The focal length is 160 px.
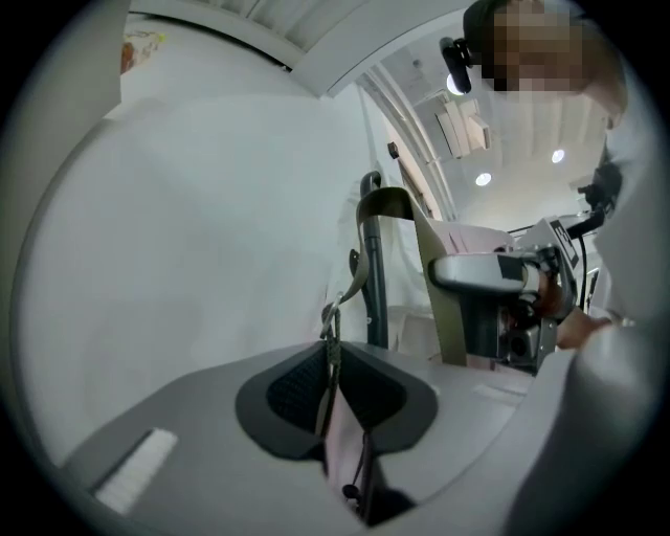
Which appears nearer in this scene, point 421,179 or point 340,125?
point 340,125

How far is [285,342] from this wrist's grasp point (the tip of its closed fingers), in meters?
0.236

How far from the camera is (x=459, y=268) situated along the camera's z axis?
0.101m

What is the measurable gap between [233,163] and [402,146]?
386.1 cm

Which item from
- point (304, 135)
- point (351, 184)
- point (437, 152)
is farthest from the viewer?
point (437, 152)

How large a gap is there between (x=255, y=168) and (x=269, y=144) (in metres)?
0.112

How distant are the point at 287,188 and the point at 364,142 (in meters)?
0.856

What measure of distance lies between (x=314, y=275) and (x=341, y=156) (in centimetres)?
57.1

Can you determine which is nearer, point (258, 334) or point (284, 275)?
point (258, 334)

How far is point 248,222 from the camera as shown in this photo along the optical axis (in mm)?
292

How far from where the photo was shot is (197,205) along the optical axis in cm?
22.2

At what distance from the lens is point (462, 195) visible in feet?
15.085

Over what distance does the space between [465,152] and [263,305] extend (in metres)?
5.950

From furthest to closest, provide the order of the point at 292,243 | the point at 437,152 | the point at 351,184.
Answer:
the point at 437,152 → the point at 351,184 → the point at 292,243

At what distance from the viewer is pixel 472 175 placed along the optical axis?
3892 mm

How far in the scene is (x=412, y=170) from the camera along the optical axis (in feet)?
11.011

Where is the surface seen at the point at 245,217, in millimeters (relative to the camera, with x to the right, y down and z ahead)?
(-185, -105, 289)

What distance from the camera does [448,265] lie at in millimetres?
107

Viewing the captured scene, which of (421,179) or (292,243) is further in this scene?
(421,179)

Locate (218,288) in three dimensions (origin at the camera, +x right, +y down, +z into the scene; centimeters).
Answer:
(-20.0, 3.4, 23.2)

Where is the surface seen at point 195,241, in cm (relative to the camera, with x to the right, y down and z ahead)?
(-23.9, -4.6, 21.5)

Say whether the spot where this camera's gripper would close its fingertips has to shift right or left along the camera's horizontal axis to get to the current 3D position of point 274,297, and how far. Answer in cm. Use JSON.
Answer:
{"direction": "left", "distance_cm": 13.0}

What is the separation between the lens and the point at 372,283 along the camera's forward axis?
0.185 metres

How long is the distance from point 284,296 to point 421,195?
518.0 cm

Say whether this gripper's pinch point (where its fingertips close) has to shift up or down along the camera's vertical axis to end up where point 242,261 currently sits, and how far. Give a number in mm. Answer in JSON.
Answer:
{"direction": "up", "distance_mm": 67}

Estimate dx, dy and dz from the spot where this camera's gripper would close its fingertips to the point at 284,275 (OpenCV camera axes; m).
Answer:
(-0.118, -0.037, 0.216)

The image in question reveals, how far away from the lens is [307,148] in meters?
0.467
